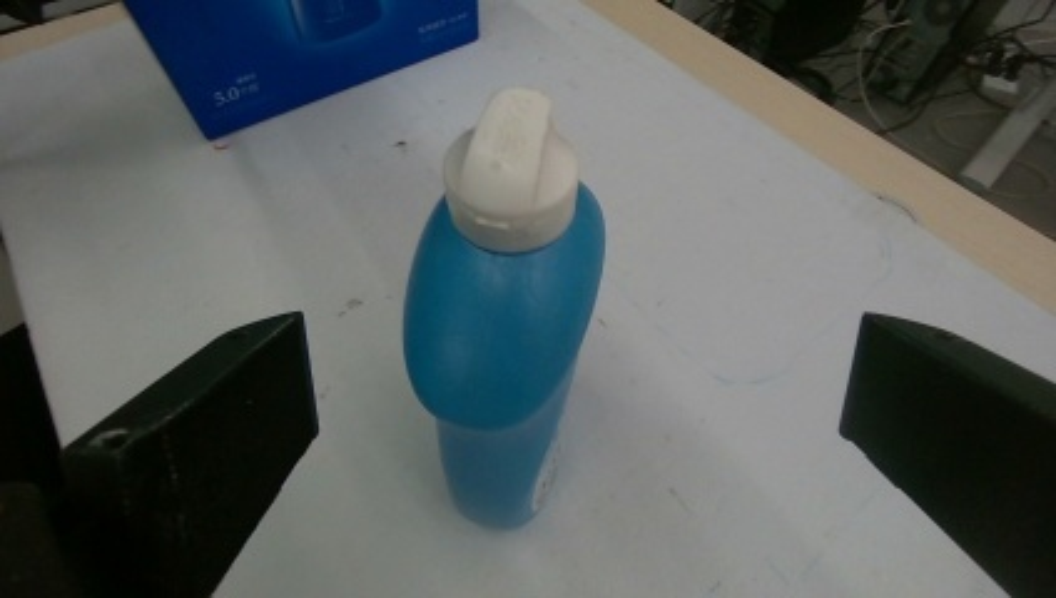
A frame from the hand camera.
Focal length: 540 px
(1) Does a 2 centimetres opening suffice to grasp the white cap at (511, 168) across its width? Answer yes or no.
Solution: No
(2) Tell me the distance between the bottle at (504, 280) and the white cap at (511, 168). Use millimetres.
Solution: ~27 millimetres
